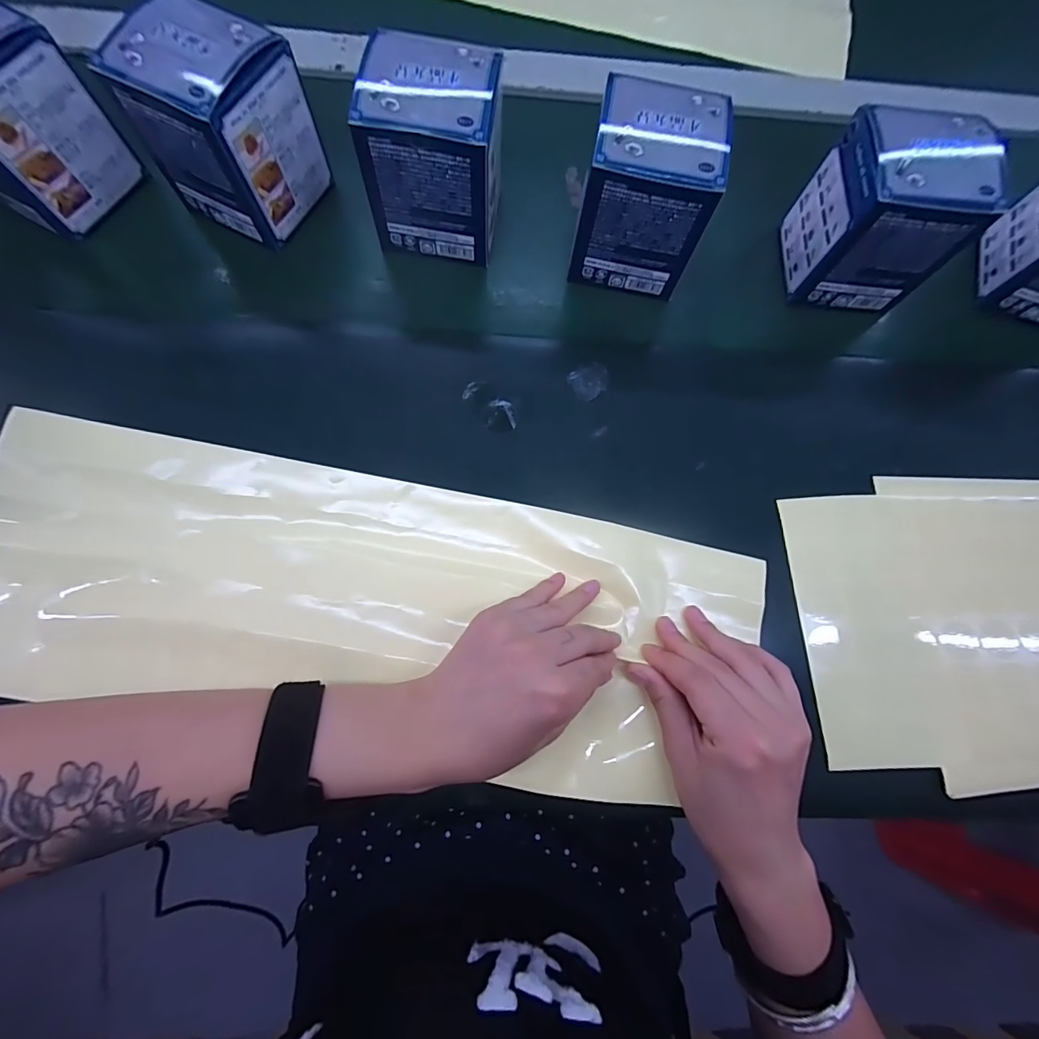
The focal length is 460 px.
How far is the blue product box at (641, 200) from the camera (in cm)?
31.3
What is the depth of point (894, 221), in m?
0.281
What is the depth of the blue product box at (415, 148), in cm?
31.0
